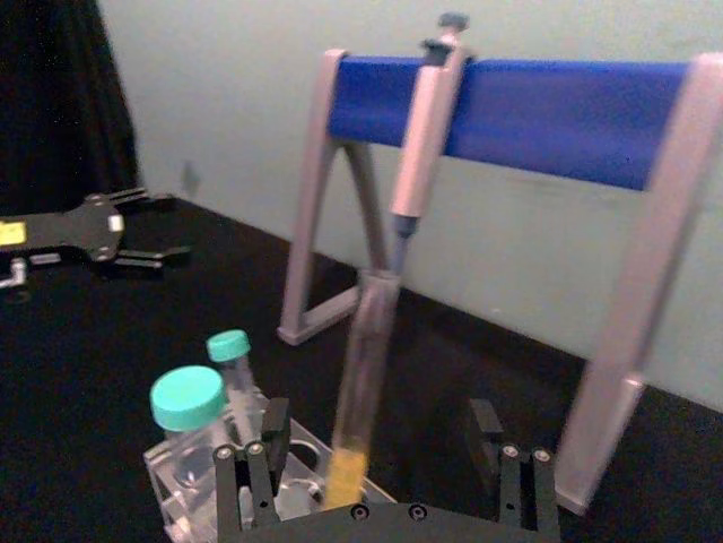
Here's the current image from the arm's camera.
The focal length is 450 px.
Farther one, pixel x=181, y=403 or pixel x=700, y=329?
pixel x=700, y=329
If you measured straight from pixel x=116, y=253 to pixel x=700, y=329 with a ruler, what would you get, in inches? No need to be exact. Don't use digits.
nineteen inches
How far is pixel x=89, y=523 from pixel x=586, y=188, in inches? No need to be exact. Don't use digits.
eighteen inches
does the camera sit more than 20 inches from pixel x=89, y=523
nope
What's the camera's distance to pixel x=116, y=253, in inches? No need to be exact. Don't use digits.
fifteen inches
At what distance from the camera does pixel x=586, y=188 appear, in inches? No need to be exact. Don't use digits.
fifteen inches
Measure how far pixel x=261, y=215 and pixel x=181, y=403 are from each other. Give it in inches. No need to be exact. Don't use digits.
twenty-two inches
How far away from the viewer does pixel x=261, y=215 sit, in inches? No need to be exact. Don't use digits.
twenty-nine inches
